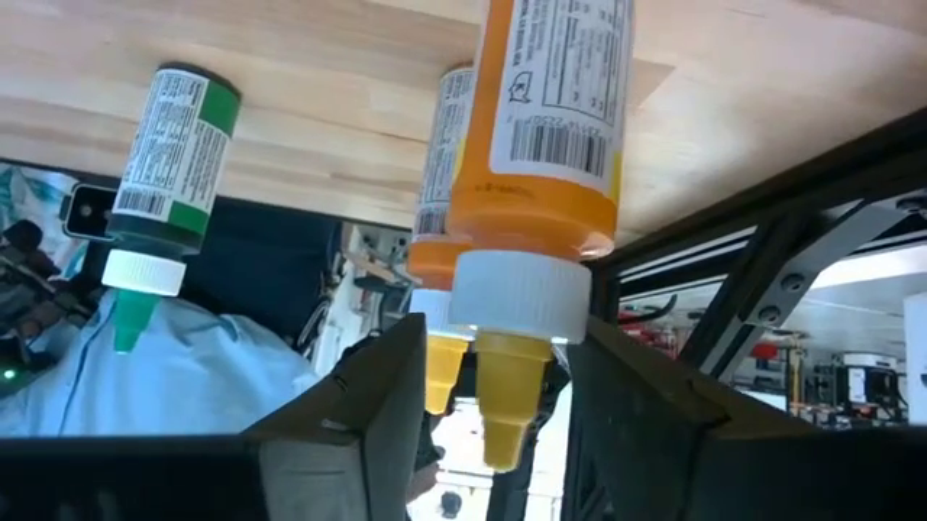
Sideways and up-down adjustment to point the claw at the orange bottle near column 539, row 159?
Options: right: 4mm, up: 42mm | right: 4mm, down: 42mm
right: 4mm, up: 42mm
Estimate the distance from the fingertips to the white cap near column 517, row 295. (in mm)
25mm
